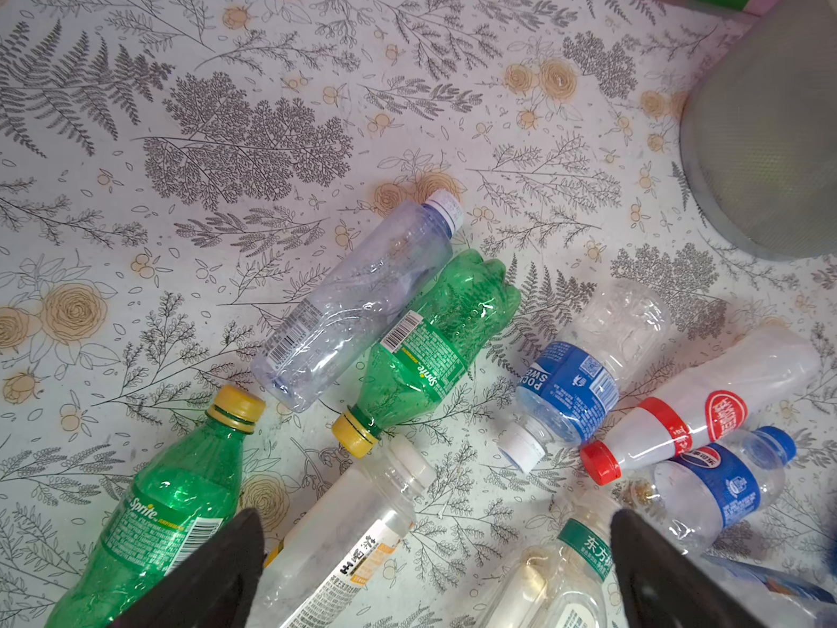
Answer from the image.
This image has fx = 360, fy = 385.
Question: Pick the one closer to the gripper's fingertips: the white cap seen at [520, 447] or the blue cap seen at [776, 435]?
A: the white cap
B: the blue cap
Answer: A

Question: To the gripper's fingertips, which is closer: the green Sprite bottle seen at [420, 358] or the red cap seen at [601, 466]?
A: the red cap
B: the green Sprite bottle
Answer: B

